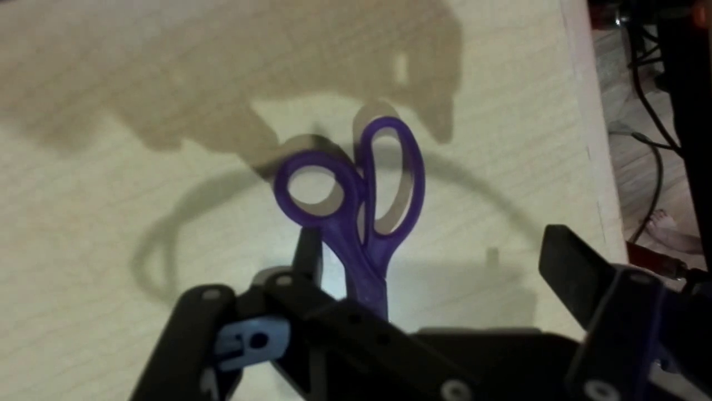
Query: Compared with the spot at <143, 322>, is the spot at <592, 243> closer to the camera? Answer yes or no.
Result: no
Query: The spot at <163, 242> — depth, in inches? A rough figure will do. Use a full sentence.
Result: From the viewpoint of this photo, the spot at <163, 242> is 8 inches away.
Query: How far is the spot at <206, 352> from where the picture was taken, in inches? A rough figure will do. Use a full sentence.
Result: The distance between the camera and the spot at <206, 352> comes out to 3 inches.
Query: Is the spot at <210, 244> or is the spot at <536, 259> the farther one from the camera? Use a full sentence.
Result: Of the spot at <210, 244> and the spot at <536, 259>, the camera is farther from the spot at <536, 259>.
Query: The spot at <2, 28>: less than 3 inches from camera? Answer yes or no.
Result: no
